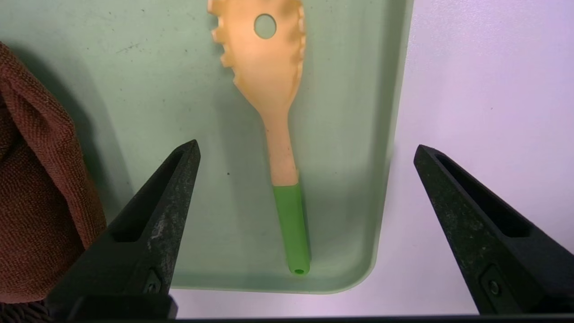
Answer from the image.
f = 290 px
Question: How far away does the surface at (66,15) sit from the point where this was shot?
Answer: It's roughly 0.129 m from the lens.

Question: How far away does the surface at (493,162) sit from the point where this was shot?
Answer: It's roughly 0.149 m from the lens.

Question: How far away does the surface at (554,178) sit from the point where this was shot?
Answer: It's roughly 0.150 m from the lens.

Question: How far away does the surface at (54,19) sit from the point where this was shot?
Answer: It's roughly 0.130 m from the lens.

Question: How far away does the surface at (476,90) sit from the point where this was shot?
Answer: It's roughly 0.132 m from the lens.

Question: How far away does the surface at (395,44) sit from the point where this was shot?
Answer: It's roughly 0.123 m from the lens.

